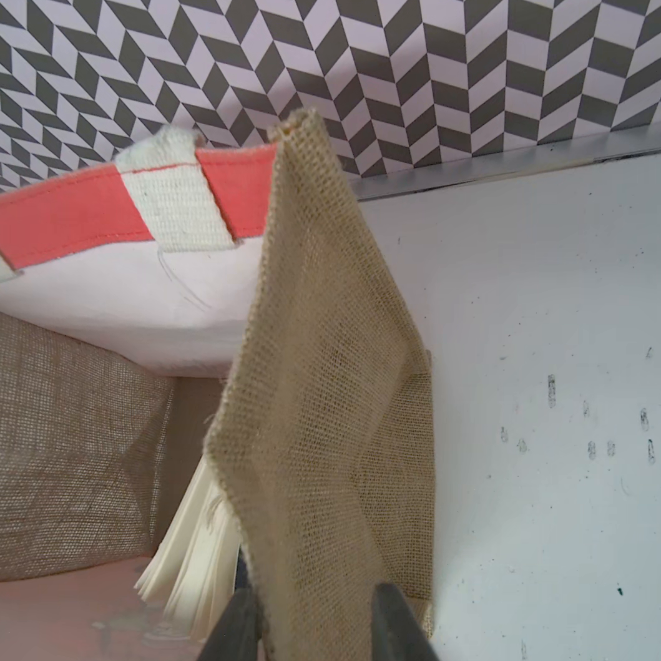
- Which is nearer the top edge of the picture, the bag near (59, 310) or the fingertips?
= the bag near (59, 310)
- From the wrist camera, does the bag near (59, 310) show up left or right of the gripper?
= left
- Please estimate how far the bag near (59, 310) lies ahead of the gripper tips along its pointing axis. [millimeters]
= 170
